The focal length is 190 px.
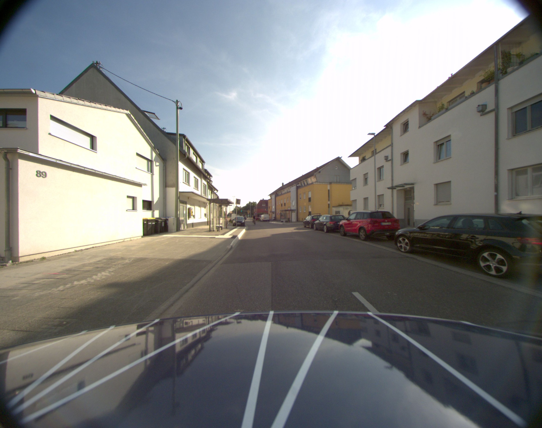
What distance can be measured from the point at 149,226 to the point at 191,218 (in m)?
6.58

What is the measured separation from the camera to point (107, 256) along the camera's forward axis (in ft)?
22.6

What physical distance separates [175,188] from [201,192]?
9.43m

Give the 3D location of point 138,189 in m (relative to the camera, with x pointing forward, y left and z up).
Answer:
(10.60, 7.46, 1.47)

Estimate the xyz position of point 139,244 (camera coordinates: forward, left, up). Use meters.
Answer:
(9.38, 6.53, -1.38)

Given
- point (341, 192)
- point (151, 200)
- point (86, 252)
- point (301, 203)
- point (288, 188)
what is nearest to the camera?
point (86, 252)

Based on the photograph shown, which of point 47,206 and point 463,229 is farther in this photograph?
point 47,206

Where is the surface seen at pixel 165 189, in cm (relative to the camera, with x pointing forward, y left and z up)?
(1488, 832, 208)

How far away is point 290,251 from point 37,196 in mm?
8557

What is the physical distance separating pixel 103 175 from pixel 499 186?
1858 cm

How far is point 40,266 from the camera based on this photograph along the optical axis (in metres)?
5.58

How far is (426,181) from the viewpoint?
12966mm

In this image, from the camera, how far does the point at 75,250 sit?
275 inches

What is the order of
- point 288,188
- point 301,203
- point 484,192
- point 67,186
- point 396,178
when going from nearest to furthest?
point 67,186, point 484,192, point 396,178, point 301,203, point 288,188

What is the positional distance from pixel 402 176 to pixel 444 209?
469cm

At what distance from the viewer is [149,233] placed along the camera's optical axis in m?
11.6

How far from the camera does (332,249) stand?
8.34 meters

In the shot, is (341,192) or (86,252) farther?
(341,192)

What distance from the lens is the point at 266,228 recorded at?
21.9 metres

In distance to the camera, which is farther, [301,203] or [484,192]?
[301,203]

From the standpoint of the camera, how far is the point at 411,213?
15334 millimetres

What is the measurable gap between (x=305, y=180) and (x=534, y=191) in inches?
1370

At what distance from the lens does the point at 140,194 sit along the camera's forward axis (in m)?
10.8
